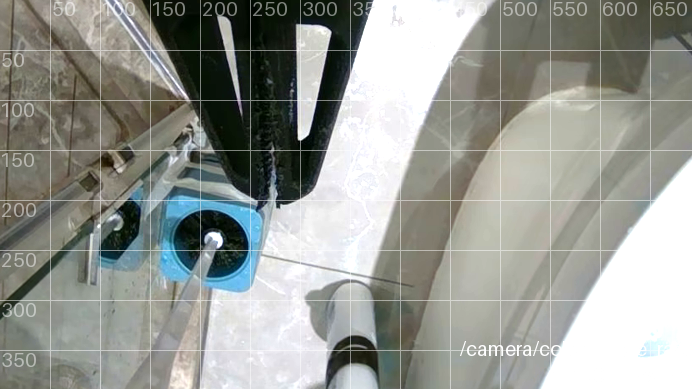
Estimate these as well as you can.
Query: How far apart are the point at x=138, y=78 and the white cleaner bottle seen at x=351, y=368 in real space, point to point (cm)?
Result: 41.5cm
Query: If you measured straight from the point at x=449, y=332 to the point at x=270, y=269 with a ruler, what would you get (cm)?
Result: 25.6cm
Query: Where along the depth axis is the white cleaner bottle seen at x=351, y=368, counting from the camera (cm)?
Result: 60.4cm
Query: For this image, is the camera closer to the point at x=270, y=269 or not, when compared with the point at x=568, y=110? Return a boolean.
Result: false
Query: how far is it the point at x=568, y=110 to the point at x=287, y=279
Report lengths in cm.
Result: 42.9cm
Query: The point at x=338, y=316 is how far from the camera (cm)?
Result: 70.4cm
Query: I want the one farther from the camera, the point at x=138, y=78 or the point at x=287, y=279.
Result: the point at x=287, y=279
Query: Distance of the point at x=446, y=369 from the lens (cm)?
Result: 66.2cm
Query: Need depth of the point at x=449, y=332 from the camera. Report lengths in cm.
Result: 68.2cm
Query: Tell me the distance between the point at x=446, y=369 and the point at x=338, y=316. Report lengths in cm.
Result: 14.5cm
